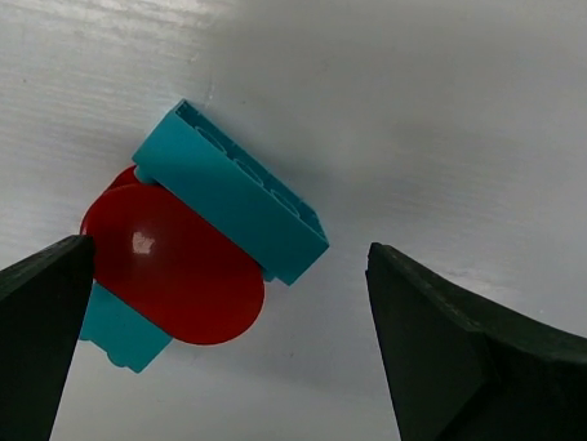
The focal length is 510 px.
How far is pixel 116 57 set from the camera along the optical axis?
161 millimetres

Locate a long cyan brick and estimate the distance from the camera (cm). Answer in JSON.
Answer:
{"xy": [234, 191], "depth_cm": 14.9}

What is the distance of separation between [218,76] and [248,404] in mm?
133

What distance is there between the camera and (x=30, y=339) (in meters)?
0.106

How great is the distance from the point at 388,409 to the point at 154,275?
122mm

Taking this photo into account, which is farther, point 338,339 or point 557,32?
point 338,339

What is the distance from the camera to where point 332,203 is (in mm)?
186

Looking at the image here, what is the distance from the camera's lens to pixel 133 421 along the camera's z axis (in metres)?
0.211

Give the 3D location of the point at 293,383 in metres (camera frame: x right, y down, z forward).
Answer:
(0.000, 0.067, 0.211)

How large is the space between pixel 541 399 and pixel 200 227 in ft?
0.347

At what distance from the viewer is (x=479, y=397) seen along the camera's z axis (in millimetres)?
82

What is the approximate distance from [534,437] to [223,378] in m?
0.157

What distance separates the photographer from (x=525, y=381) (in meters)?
0.068

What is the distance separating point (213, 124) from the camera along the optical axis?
171 millimetres

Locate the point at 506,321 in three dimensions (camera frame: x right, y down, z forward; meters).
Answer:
(0.036, 0.017, 0.091)

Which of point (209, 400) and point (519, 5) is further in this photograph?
point (209, 400)

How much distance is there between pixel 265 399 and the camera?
213 millimetres

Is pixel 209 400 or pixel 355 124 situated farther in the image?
pixel 209 400
